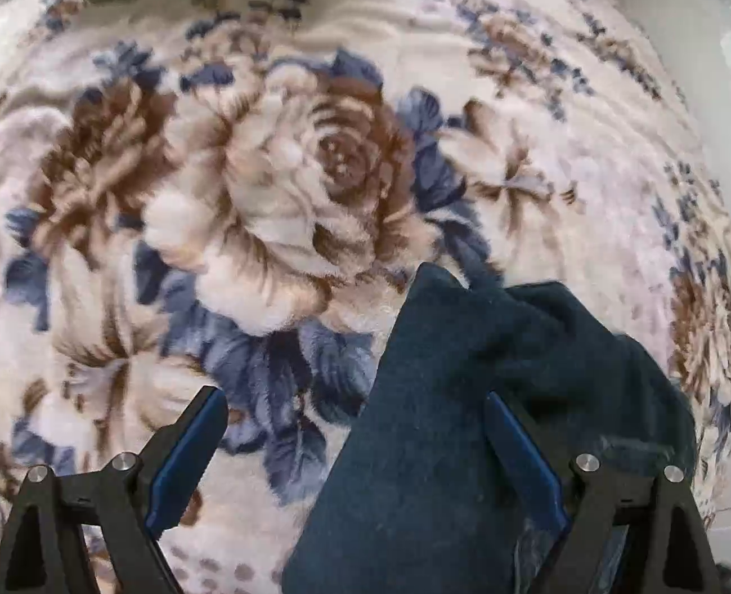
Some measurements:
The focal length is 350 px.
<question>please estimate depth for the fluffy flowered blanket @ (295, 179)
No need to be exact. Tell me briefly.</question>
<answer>I'd say 0.20 meters.</answer>
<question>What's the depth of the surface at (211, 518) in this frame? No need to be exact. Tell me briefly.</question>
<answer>0.14 meters or so.</answer>
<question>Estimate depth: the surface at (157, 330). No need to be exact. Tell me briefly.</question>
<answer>Around 0.16 meters.</answer>
